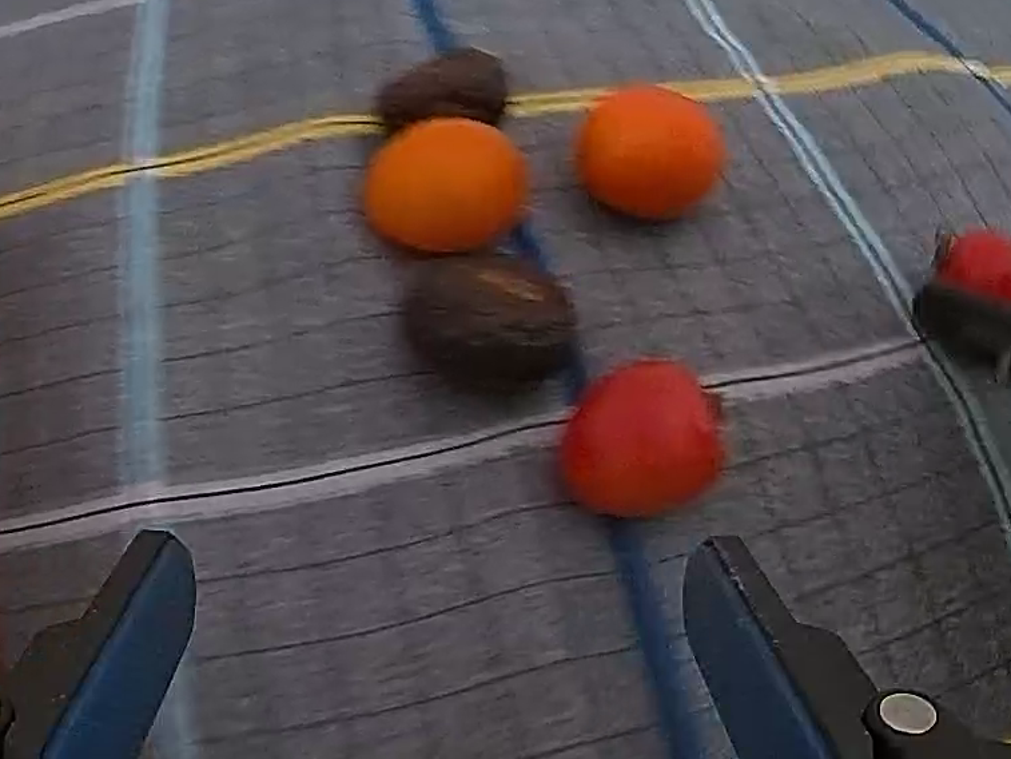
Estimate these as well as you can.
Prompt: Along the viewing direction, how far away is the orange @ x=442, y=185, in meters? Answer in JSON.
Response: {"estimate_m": 0.196}

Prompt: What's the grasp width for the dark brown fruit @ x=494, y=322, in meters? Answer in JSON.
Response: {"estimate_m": 0.037}

